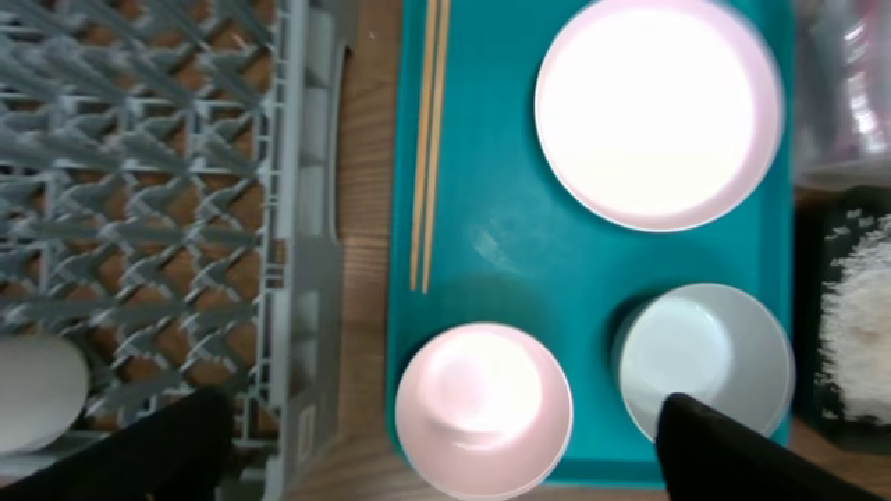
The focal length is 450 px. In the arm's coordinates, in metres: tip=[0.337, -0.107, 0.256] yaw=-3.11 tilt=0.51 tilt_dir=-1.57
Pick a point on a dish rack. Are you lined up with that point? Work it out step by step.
Dish rack: pixel (171, 251)
Spot straight below the gripper: (439, 313)
Error right in the picture ≈ -0.204 m
Error up in the picture ≈ 0.046 m
Picture right, in the arm's axes = (cos(yaw), sin(yaw)) = (cos(-3.11), sin(-3.11)) = (-1.000, -0.032)
Picture up, in the arm's axes = (-sin(yaw), cos(yaw)) = (0.032, -1.000)
Move = error right · picture right + error up · picture up = -0.204 · (-1.000, -0.032) + 0.046 · (0.032, -1.000) = (0.205, -0.039) m
Target = tip + move = (0.337, -0.107) + (0.205, -0.039) = (0.542, -0.146) m
Distance to move = √(0.205² + (-0.039)²) = 0.209 m
Lined up (within 0.02 m)? 0.209 ≥ 0.02, so no
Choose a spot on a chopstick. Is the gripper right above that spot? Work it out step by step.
Chopstick: pixel (428, 56)
Spot straight below the gripper: (439, 313)
Error right in the picture ≈ -0.011 m
Error up in the picture ≈ 0.202 m
Picture right, in the arm's axes = (cos(yaw), sin(yaw)) = (cos(-3.11), sin(-3.11)) = (-1.000, -0.032)
Picture up, in the arm's axes = (-sin(yaw), cos(yaw)) = (0.032, -1.000)
Move = error right · picture right + error up · picture up = -0.011 · (-1.000, -0.032) + 0.202 · (0.032, -1.000) = (0.017, -0.202) m
Target = tip + move = (0.337, -0.107) + (0.017, -0.202) = (0.354, -0.309) m
Distance to move = √(0.017² + (-0.202)²) = 0.203 m
Lined up (within 0.02 m)? 0.203 ≥ 0.02, so no
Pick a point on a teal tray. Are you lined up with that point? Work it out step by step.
Teal tray: pixel (539, 269)
Spot straight below the gripper: (439, 313)
Error right in the picture ≈ 0.078 m
Error up in the picture ≈ 0.035 m
Picture right, in the arm's axes = (cos(yaw), sin(yaw)) = (cos(-3.11), sin(-3.11)) = (-1.000, -0.032)
Picture up, in the arm's axes = (-sin(yaw), cos(yaw)) = (0.032, -1.000)
Move = error right · picture right + error up · picture up = 0.078 · (-1.000, -0.032) + 0.035 · (0.032, -1.000) = (-0.077, -0.037) m
Target = tip + move = (0.337, -0.107) + (-0.077, -0.037) = (0.260, -0.144) m
Distance to move = √((-0.077)² + (-0.037)²) = 0.085 m
Lined up (within 0.02 m)? 0.085 ≥ 0.02, so no
